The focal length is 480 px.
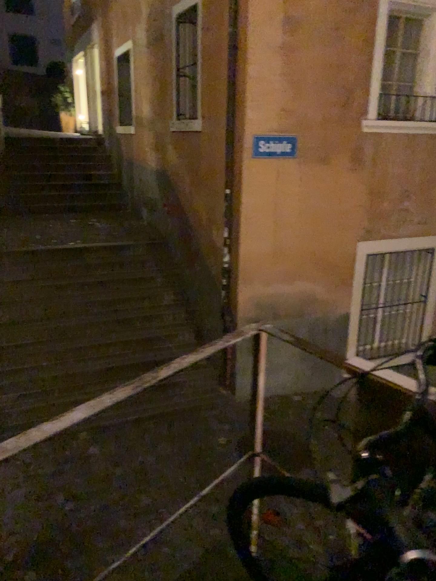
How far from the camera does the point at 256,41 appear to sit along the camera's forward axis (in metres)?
4.50

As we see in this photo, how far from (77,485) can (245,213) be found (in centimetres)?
300

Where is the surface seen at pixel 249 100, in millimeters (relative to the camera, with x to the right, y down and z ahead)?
(316, -1781, 4633)

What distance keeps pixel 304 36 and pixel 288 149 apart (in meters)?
1.05

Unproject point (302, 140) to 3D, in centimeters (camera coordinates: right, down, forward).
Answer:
(87, -147, 491)

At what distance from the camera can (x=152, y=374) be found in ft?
3.78

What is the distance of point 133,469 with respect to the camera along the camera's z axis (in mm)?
4301

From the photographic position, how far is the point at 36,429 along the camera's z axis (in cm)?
89

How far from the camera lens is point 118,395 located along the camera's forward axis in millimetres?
1054

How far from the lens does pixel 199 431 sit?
16.3 feet

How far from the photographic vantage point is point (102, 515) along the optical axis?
3.76 meters

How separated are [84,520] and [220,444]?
149 cm

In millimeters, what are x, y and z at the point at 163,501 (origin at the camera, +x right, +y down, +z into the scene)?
(-444, 1803, 3975)

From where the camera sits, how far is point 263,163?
4.86 metres

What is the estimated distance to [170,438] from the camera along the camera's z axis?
15.8 feet
